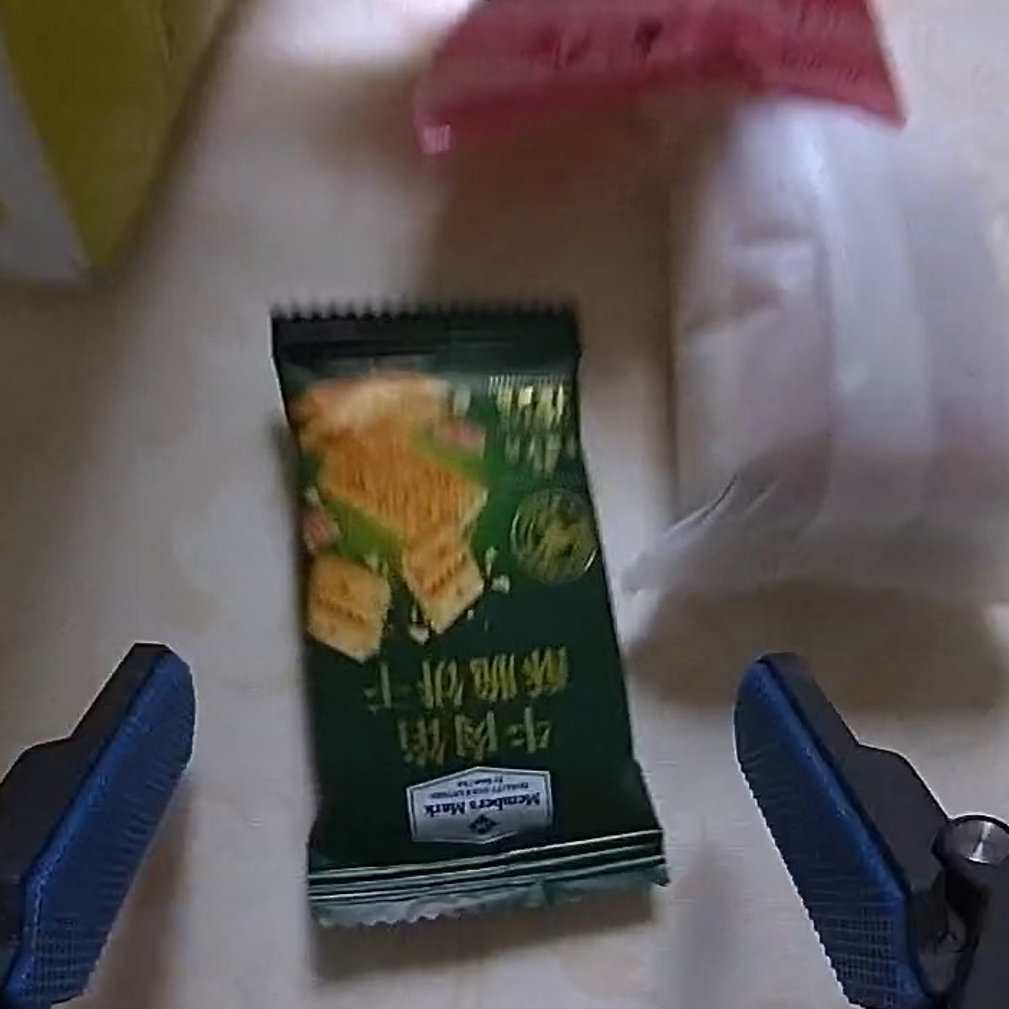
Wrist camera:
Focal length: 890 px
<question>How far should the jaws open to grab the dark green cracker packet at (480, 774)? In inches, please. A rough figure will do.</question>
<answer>2 in</answer>
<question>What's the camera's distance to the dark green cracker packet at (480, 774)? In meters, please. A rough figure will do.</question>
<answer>0.13 m</answer>
